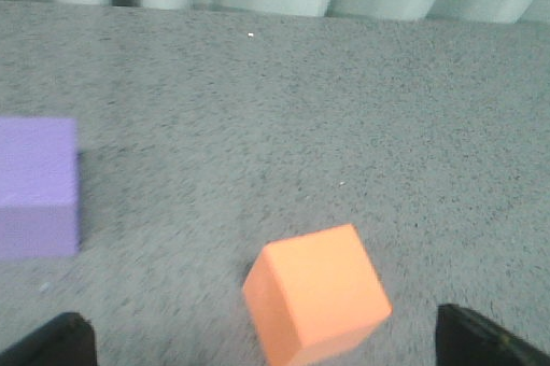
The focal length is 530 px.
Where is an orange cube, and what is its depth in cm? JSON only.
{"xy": [314, 295], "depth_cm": 28.8}
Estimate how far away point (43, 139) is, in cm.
30.0
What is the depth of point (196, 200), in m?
0.376
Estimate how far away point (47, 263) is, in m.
0.325
